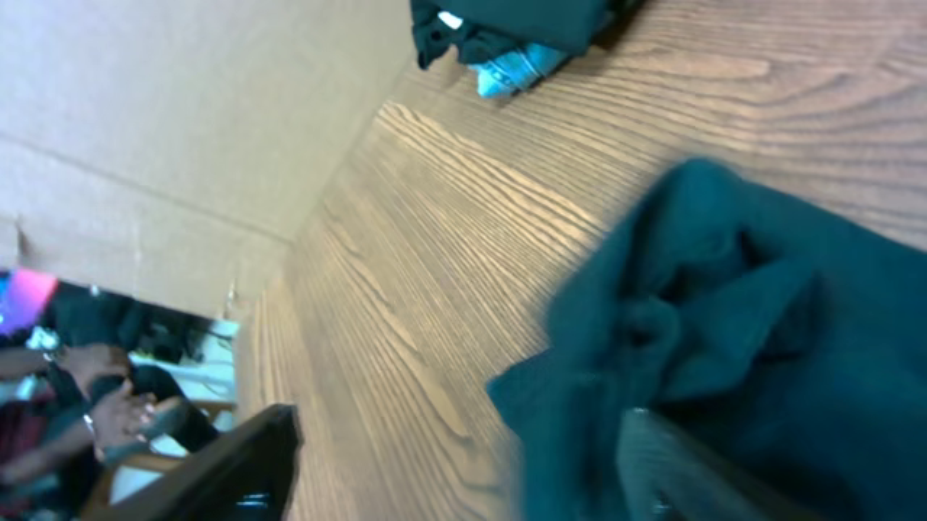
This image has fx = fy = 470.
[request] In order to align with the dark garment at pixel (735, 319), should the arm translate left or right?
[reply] Should be right.
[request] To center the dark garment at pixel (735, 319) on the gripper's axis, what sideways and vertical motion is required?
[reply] The gripper should go 4.5 in right and 1.3 in down.
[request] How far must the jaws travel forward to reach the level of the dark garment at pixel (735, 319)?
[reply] Estimated 3.8 in.
